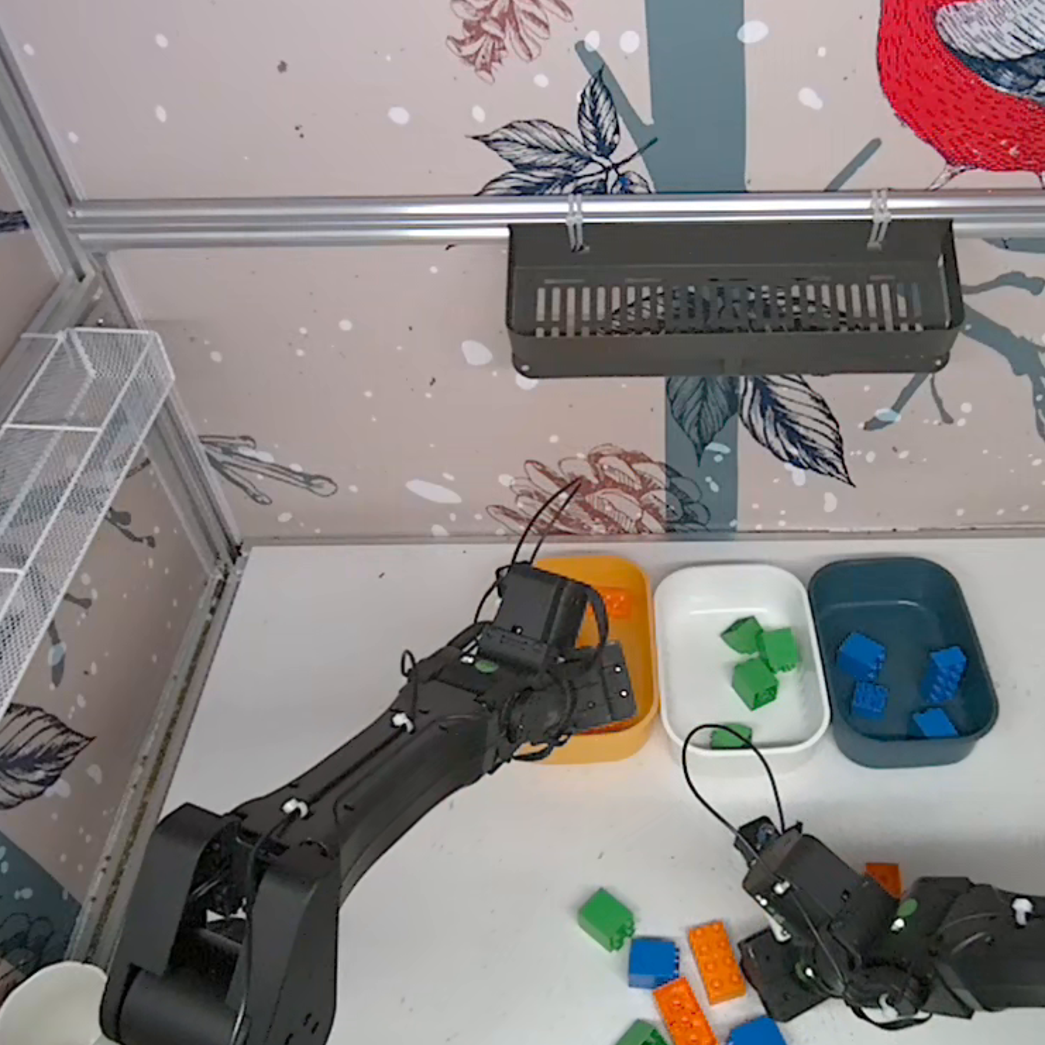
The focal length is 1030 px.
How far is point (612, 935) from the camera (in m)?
0.89
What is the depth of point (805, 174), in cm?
95.6
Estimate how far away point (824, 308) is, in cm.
107.7
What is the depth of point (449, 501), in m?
1.24
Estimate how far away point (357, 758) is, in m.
0.56
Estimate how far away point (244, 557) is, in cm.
124.2
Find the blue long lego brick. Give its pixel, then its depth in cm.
(945, 667), 103.4 cm
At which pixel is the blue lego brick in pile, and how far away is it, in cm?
(646, 954), 89.5 cm
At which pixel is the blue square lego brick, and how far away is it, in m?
(862, 657), 1.087 m
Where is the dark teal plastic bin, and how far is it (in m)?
(910, 683), 1.086 m
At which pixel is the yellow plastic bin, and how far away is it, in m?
(624, 573), 1.128 m
